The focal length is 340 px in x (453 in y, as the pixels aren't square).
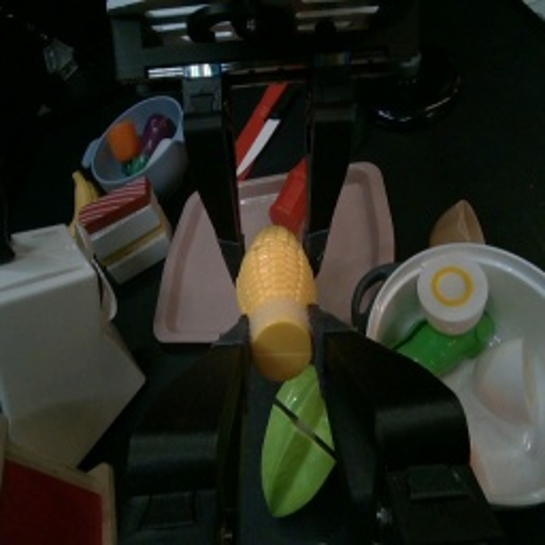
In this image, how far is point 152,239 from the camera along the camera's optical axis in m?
0.277

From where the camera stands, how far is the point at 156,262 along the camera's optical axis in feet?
0.960

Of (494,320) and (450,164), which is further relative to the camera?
(450,164)

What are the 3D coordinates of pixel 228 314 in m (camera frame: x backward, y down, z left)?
(-0.253, 0.022, 0.034)

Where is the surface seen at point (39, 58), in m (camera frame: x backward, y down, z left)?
(-0.430, -0.212, 0.304)

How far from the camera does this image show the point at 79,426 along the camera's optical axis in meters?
0.216

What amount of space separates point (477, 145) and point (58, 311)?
304mm

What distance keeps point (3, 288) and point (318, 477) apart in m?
0.175

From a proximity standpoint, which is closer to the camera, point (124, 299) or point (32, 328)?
point (32, 328)

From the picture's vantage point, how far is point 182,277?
27.7cm

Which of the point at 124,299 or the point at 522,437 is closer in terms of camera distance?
the point at 522,437

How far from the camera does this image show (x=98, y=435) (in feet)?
0.755

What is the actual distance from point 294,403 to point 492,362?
0.343 ft

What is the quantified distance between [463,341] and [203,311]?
17.6cm

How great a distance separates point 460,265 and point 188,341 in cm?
18.2

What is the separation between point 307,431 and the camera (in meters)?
0.178

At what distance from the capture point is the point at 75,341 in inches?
7.61

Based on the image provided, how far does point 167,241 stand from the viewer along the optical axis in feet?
0.929

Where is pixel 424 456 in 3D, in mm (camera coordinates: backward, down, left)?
(-72, 29, -33)

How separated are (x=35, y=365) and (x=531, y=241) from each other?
12.07 inches

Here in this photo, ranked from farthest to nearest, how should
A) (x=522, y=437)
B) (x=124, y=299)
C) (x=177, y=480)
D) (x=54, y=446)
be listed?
(x=124, y=299) → (x=54, y=446) → (x=522, y=437) → (x=177, y=480)

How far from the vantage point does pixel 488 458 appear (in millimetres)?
162

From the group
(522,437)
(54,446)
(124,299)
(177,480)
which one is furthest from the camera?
(124,299)
